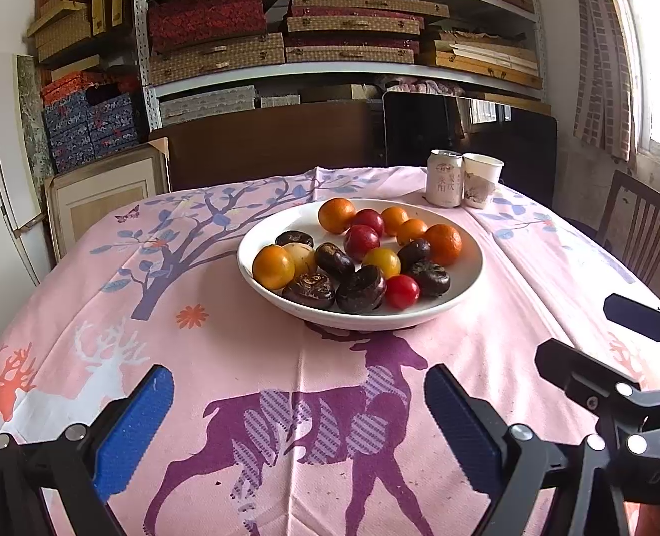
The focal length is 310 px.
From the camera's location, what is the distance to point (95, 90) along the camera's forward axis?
0.955 metres

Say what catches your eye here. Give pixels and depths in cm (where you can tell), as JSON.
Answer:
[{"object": "white bowl", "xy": [463, 283]}, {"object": "wooden chair", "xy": [649, 238]}, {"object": "pink deer tablecloth", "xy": [253, 353], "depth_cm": 23.2}, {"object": "paper cup", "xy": [481, 181], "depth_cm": 45.8}, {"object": "drink can", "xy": [444, 178], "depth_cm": 46.7}]

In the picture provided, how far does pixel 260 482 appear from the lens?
0.474ft

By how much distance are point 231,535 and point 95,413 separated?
14.4 cm

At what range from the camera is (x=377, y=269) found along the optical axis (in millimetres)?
252

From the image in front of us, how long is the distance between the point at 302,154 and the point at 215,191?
2.176ft

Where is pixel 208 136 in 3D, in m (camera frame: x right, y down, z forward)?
(-0.464, -0.528, 1.070)

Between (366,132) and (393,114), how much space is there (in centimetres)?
13.9

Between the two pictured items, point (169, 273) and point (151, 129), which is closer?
point (169, 273)

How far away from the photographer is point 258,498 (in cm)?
13.5

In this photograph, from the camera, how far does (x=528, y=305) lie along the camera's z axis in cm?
26.9

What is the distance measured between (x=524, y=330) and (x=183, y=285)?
13.90 inches

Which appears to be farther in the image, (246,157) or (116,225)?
(246,157)

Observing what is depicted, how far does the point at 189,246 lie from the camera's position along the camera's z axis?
390 mm

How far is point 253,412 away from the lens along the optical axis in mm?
188

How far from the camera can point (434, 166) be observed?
470mm

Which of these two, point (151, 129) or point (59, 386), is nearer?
point (59, 386)

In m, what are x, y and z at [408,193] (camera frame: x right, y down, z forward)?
(0.144, -0.135, 0.536)
